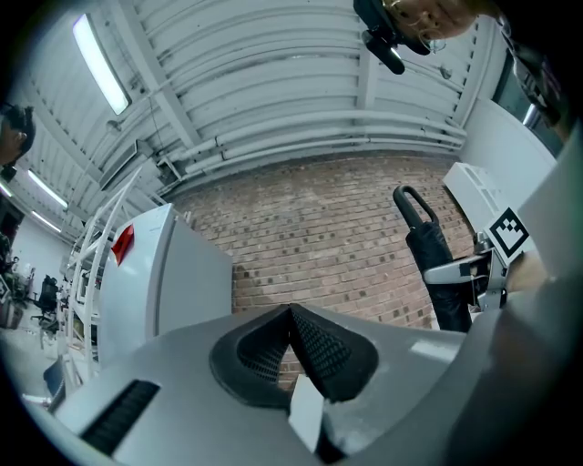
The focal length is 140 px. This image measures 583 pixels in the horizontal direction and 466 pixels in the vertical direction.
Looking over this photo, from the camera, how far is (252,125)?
1043 mm

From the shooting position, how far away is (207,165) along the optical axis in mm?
1247

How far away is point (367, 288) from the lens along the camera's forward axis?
761mm

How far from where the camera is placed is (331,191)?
1134 millimetres

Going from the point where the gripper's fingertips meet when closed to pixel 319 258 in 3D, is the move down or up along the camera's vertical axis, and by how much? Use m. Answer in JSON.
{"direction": "down", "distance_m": 0.103}

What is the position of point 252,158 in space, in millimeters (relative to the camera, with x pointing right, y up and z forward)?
(-474, 930, 1518)

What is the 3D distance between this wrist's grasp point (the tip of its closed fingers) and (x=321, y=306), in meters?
0.762

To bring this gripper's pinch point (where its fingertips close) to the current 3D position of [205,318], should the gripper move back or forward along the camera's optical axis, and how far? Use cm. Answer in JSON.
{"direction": "forward", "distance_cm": 39.8}

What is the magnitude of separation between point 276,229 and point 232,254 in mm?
381

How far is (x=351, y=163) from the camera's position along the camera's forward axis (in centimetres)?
128.1

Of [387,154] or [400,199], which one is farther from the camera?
[387,154]

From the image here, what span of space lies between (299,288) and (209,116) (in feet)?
6.395

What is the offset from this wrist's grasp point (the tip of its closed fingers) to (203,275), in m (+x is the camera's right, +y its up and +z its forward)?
(-0.425, -0.137, 0.465)

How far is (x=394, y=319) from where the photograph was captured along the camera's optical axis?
2.114ft

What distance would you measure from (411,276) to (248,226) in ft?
4.118

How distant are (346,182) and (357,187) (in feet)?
0.354

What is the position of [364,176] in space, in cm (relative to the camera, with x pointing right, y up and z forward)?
(70.0, 56.9, 117.7)

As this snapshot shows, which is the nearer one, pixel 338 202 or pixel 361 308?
pixel 361 308

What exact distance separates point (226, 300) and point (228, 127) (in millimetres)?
1782

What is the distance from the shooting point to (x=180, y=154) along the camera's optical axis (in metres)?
1.109

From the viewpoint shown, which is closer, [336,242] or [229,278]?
[229,278]

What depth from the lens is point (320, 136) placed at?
1184mm

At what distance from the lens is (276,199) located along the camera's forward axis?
45.98 inches

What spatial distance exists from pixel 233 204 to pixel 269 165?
610mm

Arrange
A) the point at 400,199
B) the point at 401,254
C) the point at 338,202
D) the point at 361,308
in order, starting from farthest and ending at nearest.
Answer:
the point at 338,202 → the point at 401,254 → the point at 361,308 → the point at 400,199

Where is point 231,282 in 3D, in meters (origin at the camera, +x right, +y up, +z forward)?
(-0.385, -0.305, 0.819)

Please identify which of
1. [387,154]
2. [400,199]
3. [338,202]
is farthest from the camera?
[387,154]
